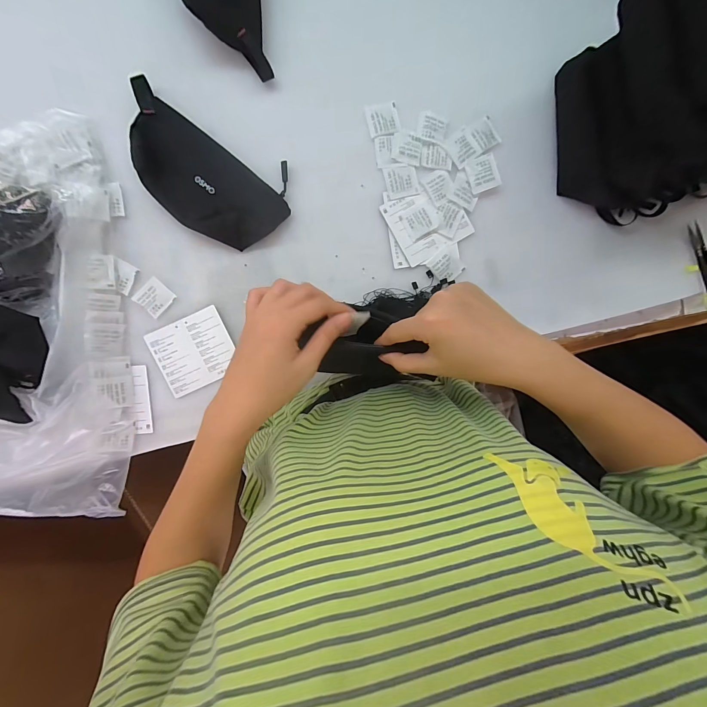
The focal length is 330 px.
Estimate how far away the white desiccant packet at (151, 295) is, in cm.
41.1
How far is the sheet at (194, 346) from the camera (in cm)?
42.5
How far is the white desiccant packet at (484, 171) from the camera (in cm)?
42.4
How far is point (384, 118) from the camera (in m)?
0.410
